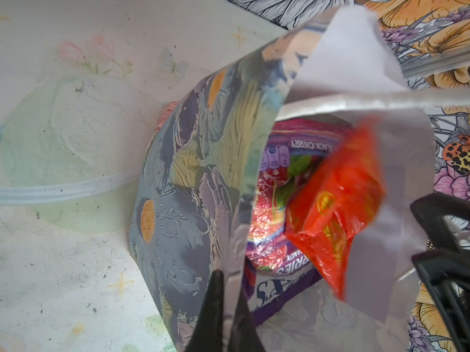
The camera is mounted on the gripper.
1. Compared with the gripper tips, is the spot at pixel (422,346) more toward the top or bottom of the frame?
bottom
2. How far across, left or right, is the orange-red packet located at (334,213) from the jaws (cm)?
right by 7.8
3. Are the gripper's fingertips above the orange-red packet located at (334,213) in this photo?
no
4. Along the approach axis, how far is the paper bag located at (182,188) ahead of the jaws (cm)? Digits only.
5.4
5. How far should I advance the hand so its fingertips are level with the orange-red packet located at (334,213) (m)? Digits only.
0.055
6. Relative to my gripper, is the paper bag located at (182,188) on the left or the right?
left
